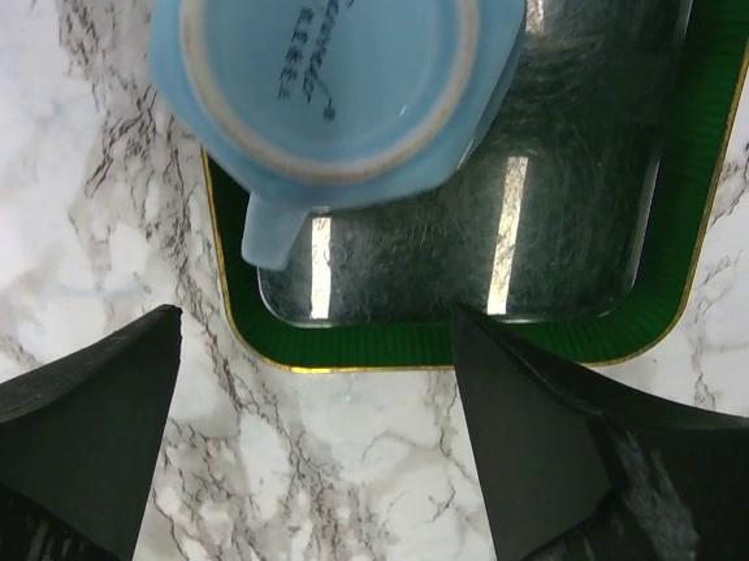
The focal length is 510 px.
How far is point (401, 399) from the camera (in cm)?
25.0
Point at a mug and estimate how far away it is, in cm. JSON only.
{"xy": [340, 70], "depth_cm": 8.3}
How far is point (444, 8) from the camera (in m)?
0.08
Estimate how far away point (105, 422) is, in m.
0.10
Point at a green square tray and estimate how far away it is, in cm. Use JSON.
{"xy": [713, 70], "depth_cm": 17.3}
